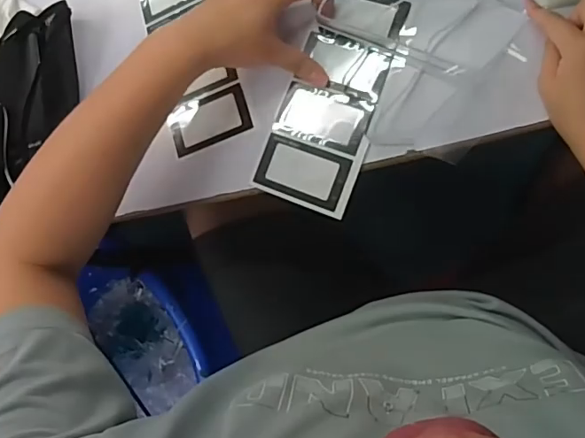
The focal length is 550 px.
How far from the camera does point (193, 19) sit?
42.4 cm

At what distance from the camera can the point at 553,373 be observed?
353 mm

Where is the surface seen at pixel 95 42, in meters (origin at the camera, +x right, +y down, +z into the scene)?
(-0.221, -0.194, 0.560)

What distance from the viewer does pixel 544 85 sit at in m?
0.409

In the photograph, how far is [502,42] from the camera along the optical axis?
0.444 meters

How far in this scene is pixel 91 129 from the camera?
1.319 ft

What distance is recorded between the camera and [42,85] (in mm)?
539

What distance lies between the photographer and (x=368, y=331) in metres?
0.469

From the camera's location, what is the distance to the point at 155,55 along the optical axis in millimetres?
414

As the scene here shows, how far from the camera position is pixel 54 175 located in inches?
15.41

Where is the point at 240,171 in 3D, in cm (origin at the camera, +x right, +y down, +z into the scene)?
(-4.8, -4.4, 50.5)

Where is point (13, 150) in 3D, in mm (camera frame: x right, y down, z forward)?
(-307, -67, 542)
